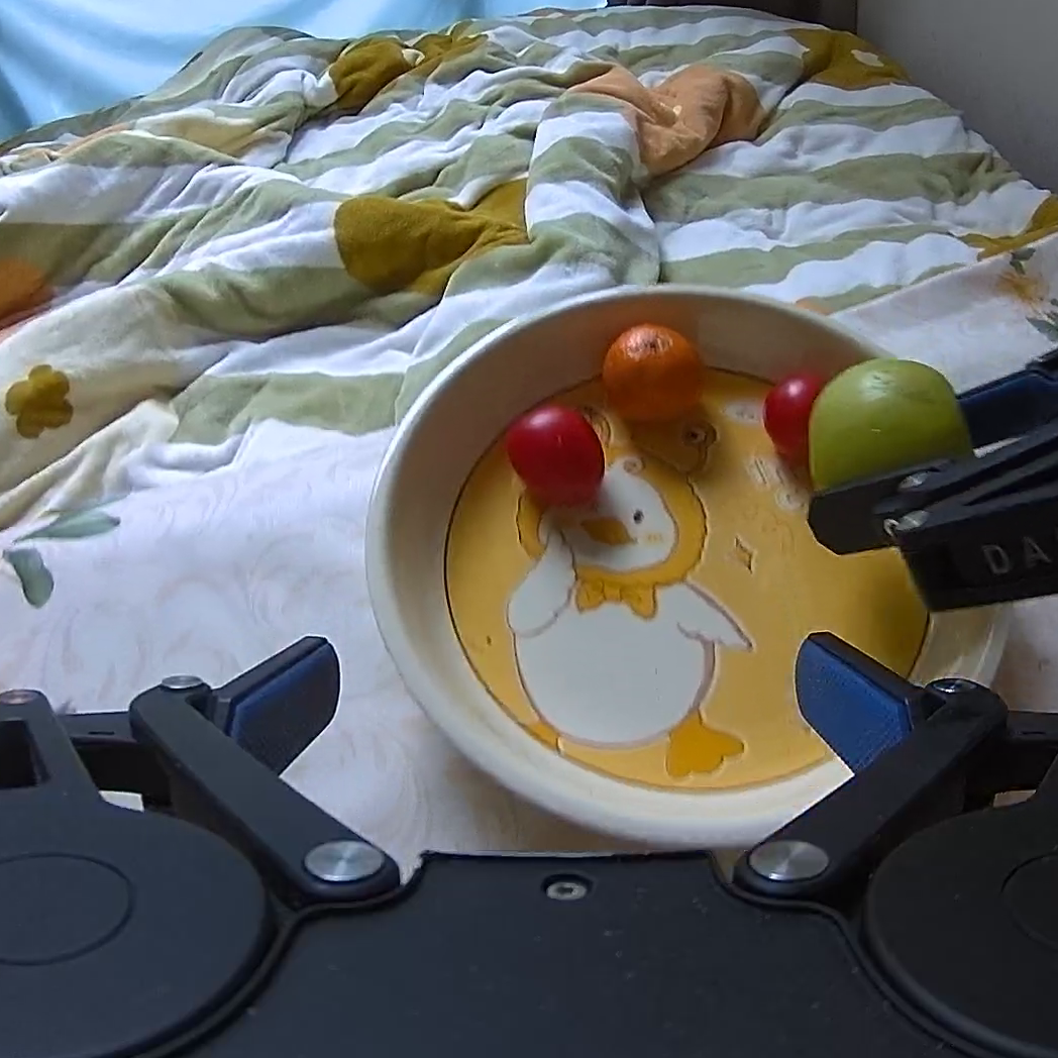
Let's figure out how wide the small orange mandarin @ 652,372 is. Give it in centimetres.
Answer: 3.6 centimetres
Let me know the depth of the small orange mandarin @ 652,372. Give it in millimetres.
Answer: 252 millimetres
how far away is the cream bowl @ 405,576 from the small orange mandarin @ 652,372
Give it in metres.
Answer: 0.106 metres
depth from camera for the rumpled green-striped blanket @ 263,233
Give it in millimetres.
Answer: 605 millimetres
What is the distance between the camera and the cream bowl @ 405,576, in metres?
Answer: 0.212 metres
